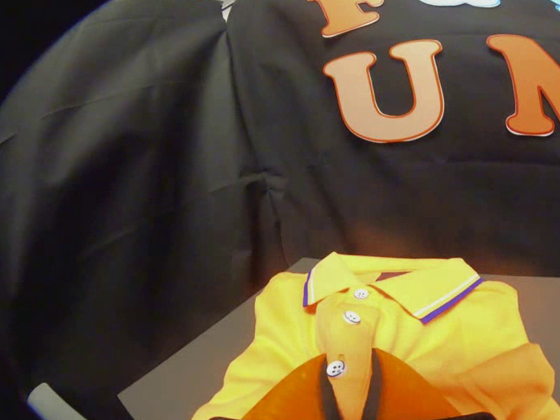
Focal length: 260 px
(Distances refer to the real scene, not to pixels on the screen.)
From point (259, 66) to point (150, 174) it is 48.9 centimetres.
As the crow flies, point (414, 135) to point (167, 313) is 78.0 centimetres.
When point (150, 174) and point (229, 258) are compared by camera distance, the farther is point (229, 258).
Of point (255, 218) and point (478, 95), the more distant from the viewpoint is point (255, 218).
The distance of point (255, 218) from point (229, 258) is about 15.6 centimetres.
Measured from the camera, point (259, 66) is 70.9 centimetres away.
